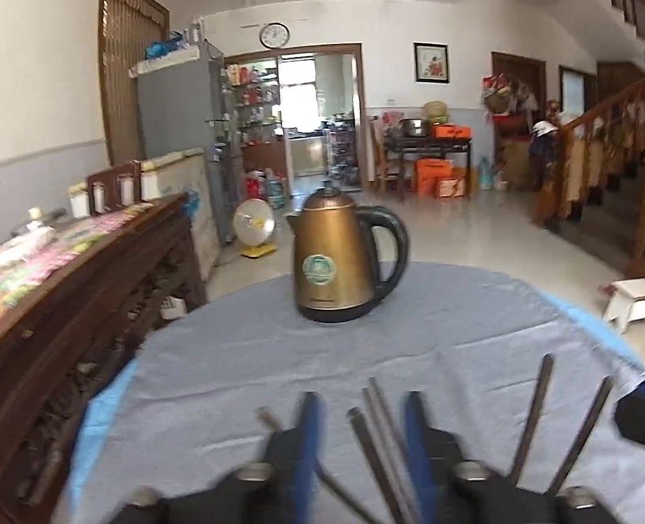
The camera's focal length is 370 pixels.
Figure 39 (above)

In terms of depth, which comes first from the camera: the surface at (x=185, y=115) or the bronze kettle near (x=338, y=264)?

bronze kettle near (x=338, y=264)

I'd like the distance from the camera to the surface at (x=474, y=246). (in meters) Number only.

2.66

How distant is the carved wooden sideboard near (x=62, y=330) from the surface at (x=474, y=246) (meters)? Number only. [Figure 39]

2.73

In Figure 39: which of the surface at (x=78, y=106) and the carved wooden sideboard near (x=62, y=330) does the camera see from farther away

surface at (x=78, y=106)

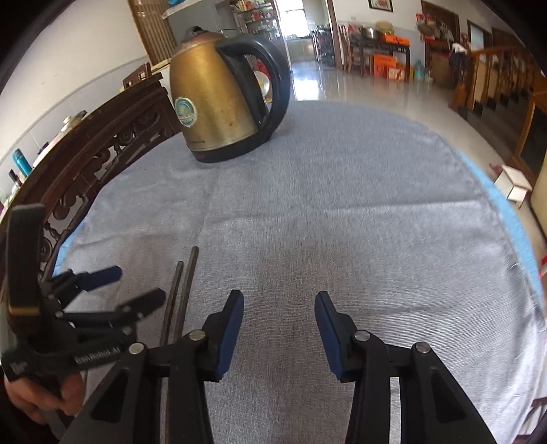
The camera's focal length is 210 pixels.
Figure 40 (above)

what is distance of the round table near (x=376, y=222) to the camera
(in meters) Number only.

0.20

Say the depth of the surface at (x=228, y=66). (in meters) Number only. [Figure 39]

4.16

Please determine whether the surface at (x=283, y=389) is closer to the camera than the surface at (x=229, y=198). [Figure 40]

Yes.

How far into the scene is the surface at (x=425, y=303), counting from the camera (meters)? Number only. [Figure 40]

0.14

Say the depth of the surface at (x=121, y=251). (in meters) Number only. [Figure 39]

0.64

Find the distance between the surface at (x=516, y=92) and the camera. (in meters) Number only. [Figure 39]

4.38

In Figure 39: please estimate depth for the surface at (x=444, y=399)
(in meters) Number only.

0.42

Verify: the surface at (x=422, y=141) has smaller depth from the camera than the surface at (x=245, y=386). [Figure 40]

No.

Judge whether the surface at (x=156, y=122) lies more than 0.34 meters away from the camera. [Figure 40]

Yes.

